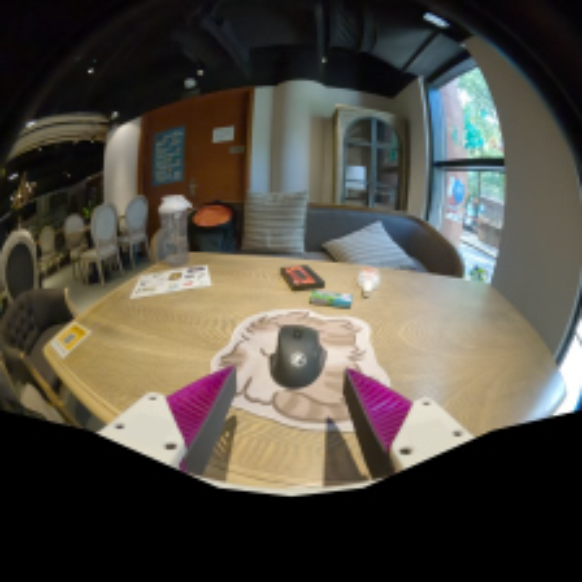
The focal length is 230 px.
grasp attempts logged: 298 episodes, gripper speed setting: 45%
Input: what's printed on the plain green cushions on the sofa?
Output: The cushions aren't plain green, they're striped in greyish tones.
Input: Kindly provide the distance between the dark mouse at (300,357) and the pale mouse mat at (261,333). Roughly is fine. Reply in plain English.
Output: The actual distance between the dark mouse at (300,357) and the pale mouse mat at (261,333) is close to 114 mm.
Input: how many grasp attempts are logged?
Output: 298 episodes
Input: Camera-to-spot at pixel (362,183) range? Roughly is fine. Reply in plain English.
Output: The depth of the spot at pixel (362,183) is 2219 mm.
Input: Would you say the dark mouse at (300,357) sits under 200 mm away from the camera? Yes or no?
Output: No.
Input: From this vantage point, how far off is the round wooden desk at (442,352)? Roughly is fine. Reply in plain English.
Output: The distance from the camera to the round wooden desk at (442,352) is 319 mm.
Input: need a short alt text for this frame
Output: A gripper with purple-lined fingers reaches toward a computer mouse on a wooden table in a lounge area.
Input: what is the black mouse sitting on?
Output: a pale, animal-patterned mat
